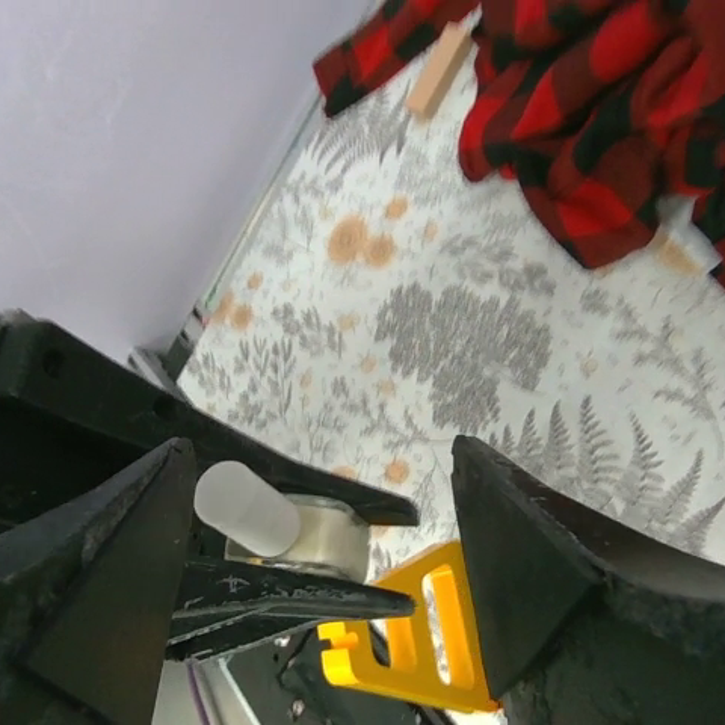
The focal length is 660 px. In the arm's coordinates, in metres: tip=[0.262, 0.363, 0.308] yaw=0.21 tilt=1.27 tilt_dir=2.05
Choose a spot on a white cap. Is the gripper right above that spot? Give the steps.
White cap: at (245, 509)
Spot straight below the gripper: (679, 519)
Error right in the image ≈ -0.017 m
Error up in the image ≈ -0.013 m
Image right, in the arm's axes = (cos(yaw), sin(yaw)) = (cos(0.21), sin(0.21)) = (0.978, 0.208)
Image up, in the arm's axes = (-sin(yaw), cos(yaw)) = (-0.208, 0.978)
Move = error right · image right + error up · image up = -0.017 · (0.978, 0.208) + (-0.013) · (-0.208, 0.978) = (-0.014, -0.016) m
New position = tip + move = (0.262, 0.363) + (-0.014, -0.016) = (0.248, 0.347) m
Distance to move = √((-0.014)² + (-0.016)²) = 0.021 m
Lined up (within 0.02 m)? 0.021 ≥ 0.02, so no
